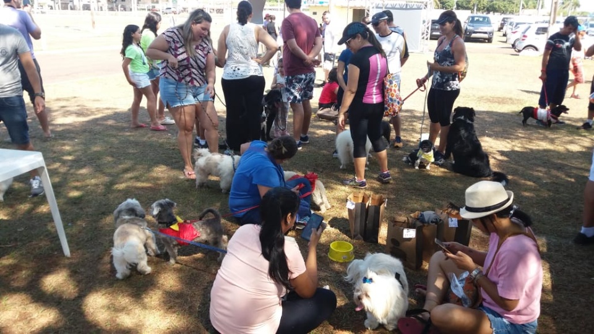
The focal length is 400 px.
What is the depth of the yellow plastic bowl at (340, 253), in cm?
355.5
